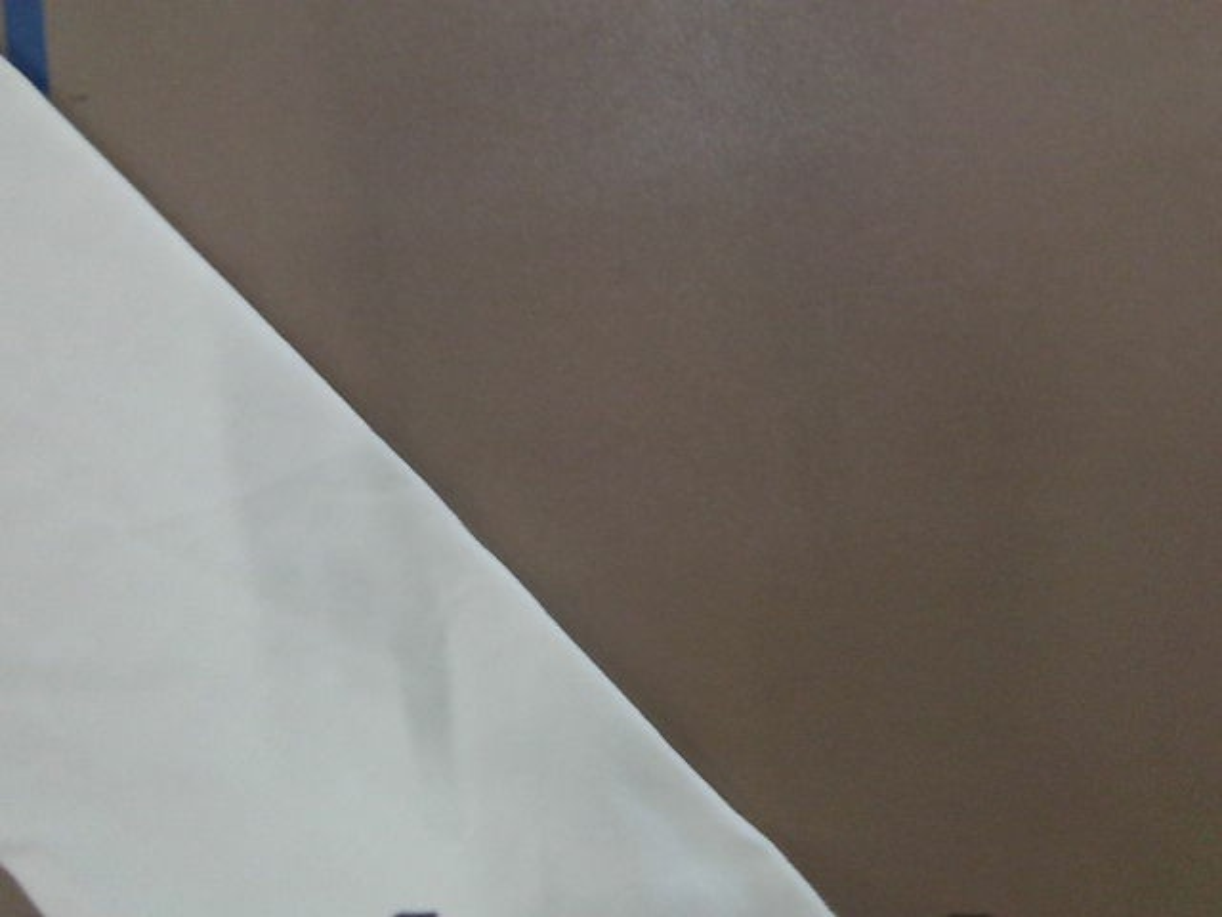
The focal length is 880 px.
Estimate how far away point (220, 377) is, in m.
0.20
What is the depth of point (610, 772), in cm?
18.5
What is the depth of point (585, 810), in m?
0.19
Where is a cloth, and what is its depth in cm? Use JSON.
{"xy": [287, 698], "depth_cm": 19.3}
